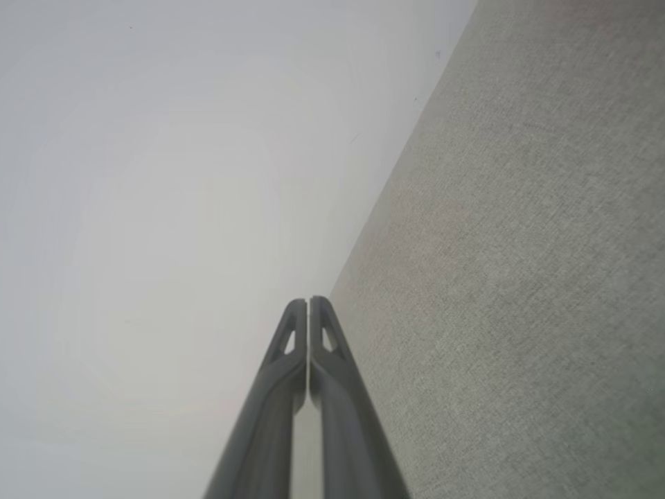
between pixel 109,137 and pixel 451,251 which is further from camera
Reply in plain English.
Between pixel 109,137 and pixel 451,251, the greater distance from the camera belongs to pixel 109,137.
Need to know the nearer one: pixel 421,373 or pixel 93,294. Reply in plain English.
Measured from the camera, the closer of pixel 421,373 and pixel 93,294 is pixel 421,373.
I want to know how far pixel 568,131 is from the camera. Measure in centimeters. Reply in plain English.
The camera is separated from pixel 568,131 by 18.8 cm.
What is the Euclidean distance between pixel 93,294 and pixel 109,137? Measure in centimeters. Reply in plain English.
The straight-line distance between pixel 93,294 and pixel 109,137 is 29.3 cm.
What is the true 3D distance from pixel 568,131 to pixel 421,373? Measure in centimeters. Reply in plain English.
The Euclidean distance from pixel 568,131 to pixel 421,373 measures 16.8 cm.
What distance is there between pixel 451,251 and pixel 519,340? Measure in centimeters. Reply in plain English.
The actual distance between pixel 451,251 and pixel 519,340 is close to 8.0 cm.
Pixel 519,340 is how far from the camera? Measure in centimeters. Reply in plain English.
The distance from the camera to pixel 519,340 comes out to 17.9 cm.
